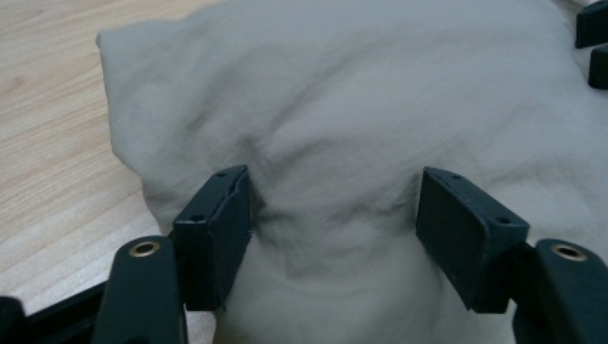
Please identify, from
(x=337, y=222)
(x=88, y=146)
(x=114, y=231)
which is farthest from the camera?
(x=88, y=146)

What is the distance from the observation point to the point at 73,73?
0.568 ft

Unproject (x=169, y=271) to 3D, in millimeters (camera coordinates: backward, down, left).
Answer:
(-60, 19, 26)

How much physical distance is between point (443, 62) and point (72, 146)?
17.1cm

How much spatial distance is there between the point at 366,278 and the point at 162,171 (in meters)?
0.072

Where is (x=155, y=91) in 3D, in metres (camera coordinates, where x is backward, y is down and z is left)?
(-0.116, -0.031, 0.056)

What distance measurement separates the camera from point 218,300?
2.85 inches

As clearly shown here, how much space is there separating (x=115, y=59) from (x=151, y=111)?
34 mm

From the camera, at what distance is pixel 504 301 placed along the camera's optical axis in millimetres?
70

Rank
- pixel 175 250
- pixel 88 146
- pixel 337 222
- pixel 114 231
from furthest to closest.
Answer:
pixel 88 146 > pixel 114 231 > pixel 337 222 > pixel 175 250

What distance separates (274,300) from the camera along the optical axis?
8.6 cm

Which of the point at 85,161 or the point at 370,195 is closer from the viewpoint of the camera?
the point at 370,195

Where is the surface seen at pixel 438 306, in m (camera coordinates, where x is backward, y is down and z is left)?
(-0.088, 0.038, -0.038)

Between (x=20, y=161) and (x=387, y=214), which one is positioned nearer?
(x=387, y=214)

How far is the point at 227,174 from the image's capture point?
9.3 cm

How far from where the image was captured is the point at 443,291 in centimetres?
8.9

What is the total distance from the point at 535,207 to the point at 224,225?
3.74 inches

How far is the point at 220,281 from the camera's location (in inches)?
2.87

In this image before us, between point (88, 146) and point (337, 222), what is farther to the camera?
point (88, 146)

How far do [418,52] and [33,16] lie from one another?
0.777ft

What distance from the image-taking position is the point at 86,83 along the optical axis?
0.555ft

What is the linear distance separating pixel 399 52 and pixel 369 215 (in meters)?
0.071

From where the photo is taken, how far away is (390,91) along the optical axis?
11.3cm
